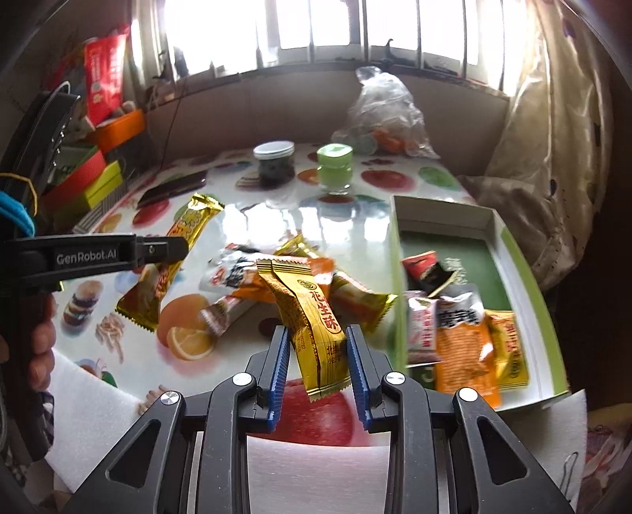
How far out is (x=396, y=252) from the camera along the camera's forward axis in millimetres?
214

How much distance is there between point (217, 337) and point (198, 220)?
0.336ft

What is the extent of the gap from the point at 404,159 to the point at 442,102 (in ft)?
0.84

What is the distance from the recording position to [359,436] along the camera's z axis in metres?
0.14

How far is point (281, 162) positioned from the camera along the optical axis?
377 millimetres

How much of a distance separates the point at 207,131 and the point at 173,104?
0.15 metres

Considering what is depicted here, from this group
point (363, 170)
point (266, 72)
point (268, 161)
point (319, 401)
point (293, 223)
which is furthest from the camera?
point (266, 72)

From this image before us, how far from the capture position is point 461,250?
0.25 m

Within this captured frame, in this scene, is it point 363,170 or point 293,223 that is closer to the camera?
point 293,223

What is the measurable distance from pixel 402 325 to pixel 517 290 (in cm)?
16.0

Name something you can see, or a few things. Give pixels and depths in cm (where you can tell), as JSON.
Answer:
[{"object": "gold peanut-candy packet", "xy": [311, 316], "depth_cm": 11.2}, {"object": "green-and-white box", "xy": [525, 276]}, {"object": "clear plastic bag", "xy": [383, 115]}]

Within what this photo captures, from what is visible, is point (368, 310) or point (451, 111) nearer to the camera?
point (368, 310)

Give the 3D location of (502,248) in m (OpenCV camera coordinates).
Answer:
(0.225, -0.025, 0.229)

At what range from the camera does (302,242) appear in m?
0.25

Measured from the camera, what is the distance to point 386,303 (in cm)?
18.9

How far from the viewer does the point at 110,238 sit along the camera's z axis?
8.1cm

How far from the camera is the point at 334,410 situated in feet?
0.49

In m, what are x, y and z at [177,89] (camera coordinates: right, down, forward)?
(-0.410, -0.535, 0.490)
